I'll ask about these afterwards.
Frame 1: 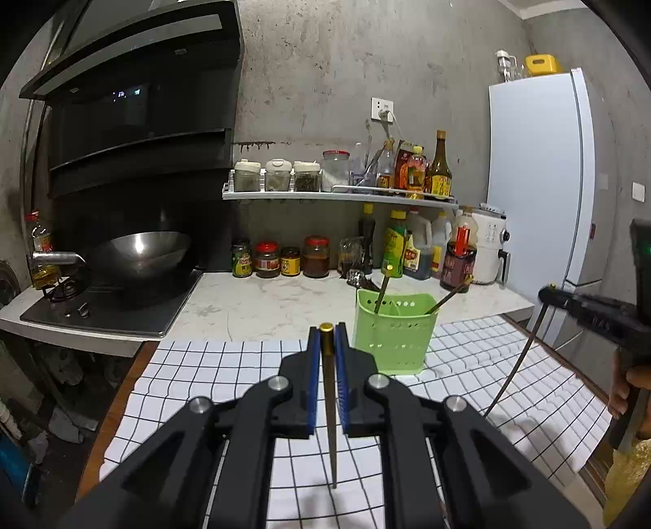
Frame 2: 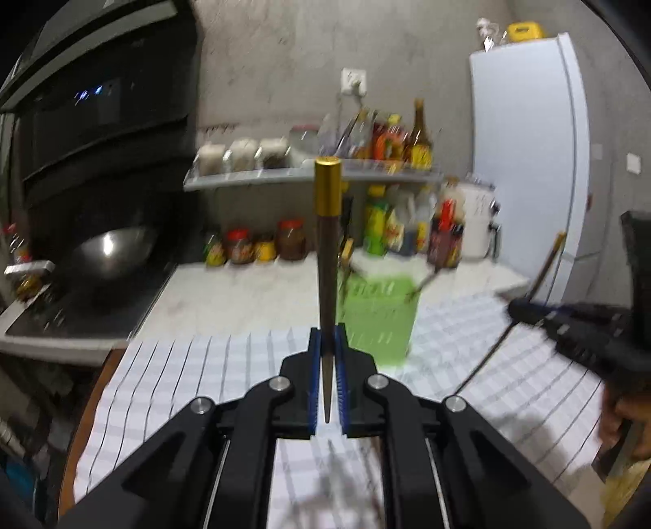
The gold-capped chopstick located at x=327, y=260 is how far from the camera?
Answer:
0.081 metres
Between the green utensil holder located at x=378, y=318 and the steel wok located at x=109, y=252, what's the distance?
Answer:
0.834 metres
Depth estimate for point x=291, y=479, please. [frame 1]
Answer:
0.226 metres
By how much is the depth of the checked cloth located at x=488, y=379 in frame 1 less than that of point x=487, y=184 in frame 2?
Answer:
0.326 metres
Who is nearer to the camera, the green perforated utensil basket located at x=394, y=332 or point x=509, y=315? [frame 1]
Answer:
The green perforated utensil basket located at x=394, y=332
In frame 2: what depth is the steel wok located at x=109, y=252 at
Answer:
0.596 metres
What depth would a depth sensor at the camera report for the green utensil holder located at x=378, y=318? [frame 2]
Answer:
0.342 metres
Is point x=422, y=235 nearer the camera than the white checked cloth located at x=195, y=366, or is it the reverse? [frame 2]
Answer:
The white checked cloth located at x=195, y=366
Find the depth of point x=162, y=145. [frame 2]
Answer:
0.570 metres
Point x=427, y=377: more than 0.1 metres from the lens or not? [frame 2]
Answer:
Yes
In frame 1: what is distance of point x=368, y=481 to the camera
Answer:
0.226 metres
